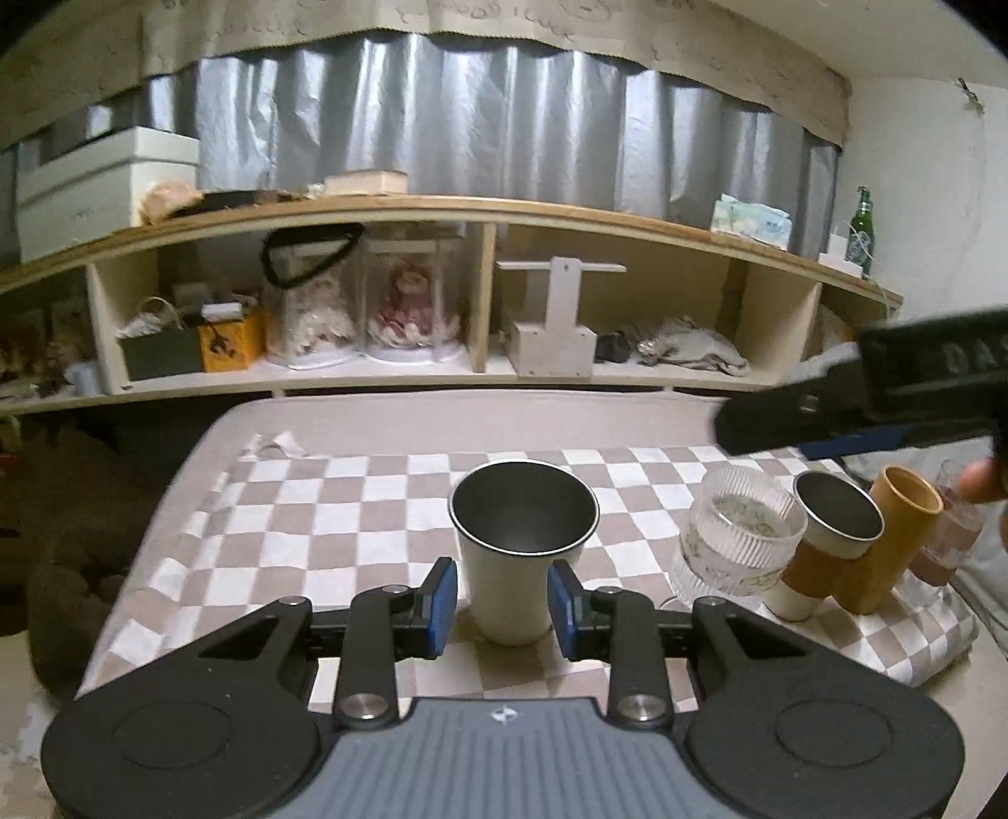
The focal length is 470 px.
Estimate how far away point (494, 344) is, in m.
0.869
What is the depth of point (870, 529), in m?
0.269
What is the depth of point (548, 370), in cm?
76.4
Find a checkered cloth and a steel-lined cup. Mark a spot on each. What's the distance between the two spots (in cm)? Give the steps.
Checkered cloth: at (320, 527), depth ≈ 36.7 cm
Steel-lined cup: at (520, 516), depth ≈ 29.6 cm
Offset across the image ≈ 16.4 cm
Depth offset = 36.7 - 29.6 = 7.1 cm
Straight-line distance = √(offset across the image² + depth offset²) = √(16.4² + 7.1²) = 17.9 cm
